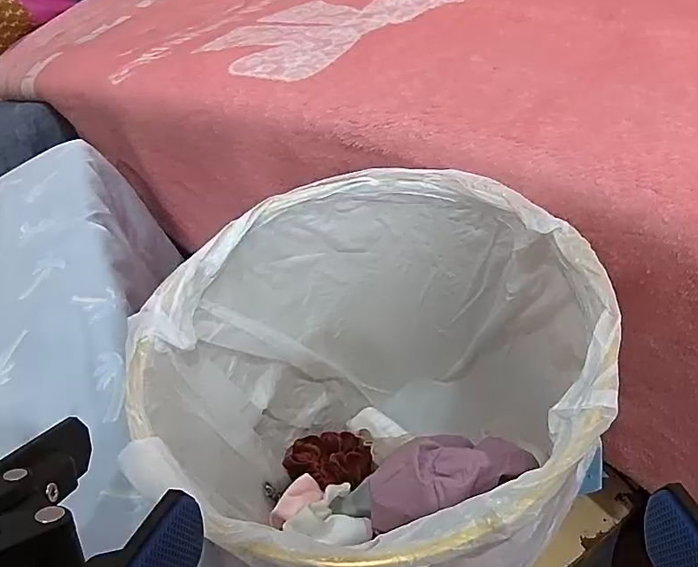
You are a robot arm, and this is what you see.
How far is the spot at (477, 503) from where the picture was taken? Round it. Approx. 0.18 meters
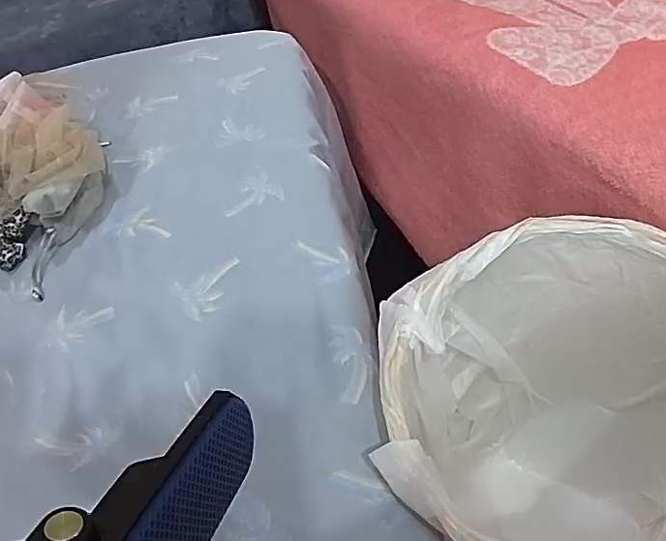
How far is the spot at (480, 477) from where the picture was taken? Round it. Approx. 0.50 meters
